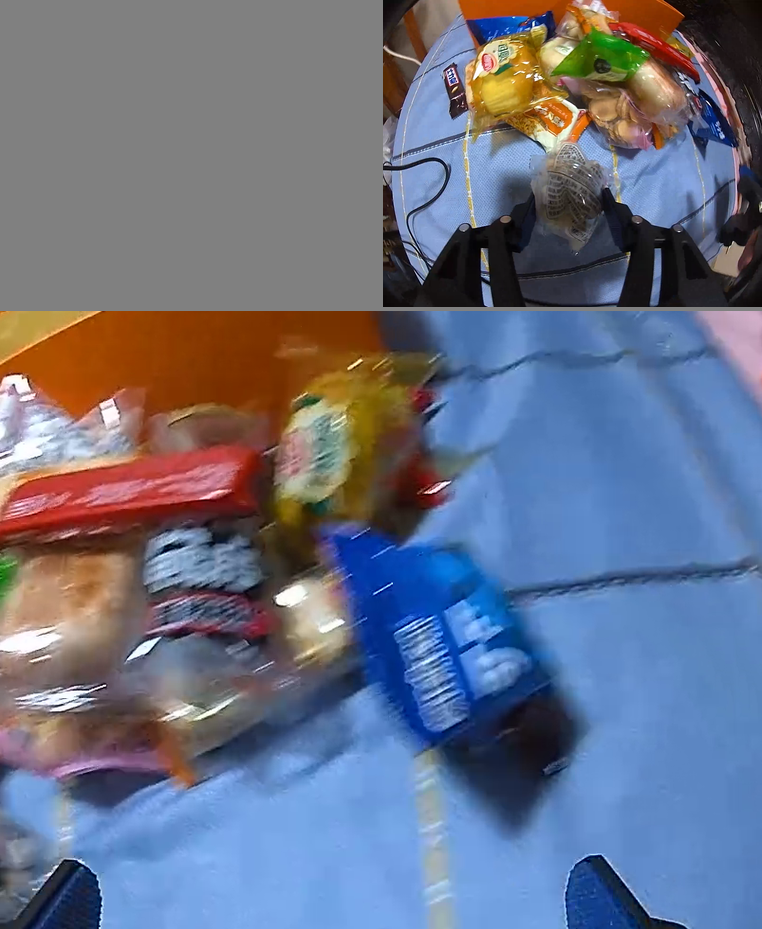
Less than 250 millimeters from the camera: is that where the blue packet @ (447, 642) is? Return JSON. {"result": true}
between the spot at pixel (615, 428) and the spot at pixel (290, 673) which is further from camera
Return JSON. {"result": "spot at pixel (615, 428)"}
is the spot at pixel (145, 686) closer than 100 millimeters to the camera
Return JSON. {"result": false}
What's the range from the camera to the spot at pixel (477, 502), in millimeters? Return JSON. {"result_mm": 263}
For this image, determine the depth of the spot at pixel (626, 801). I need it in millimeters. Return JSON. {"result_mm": 179}
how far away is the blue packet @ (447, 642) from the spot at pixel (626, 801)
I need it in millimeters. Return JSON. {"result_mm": 90}
